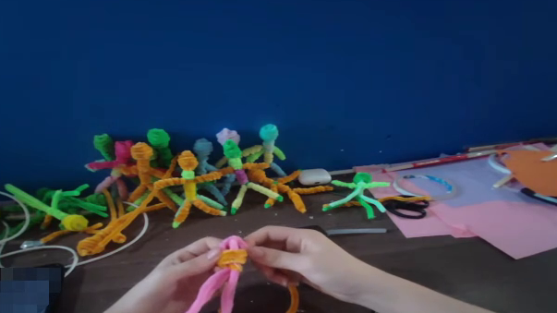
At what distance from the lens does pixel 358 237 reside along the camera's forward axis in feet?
1.20

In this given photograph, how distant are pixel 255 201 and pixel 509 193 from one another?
37.7 centimetres

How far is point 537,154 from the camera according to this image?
535 mm

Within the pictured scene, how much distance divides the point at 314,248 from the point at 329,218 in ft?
0.61

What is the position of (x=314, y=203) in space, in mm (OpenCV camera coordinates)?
(54, 95, 441)

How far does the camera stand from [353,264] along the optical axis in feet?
0.72

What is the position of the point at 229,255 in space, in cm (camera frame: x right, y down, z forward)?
(-3.8, 10.2, 21.1)

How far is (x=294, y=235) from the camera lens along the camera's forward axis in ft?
0.80

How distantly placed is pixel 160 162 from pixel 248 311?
30.0 cm

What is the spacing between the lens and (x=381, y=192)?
0.47 metres

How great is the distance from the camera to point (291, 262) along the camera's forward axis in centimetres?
21.5

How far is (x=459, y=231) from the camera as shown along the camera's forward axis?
376 mm

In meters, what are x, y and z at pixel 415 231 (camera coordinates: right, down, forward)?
(0.179, 0.129, 0.377)

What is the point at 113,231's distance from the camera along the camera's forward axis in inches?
13.50

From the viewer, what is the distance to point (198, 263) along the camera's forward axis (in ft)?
0.69

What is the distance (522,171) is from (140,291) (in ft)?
1.91

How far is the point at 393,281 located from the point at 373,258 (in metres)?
0.13
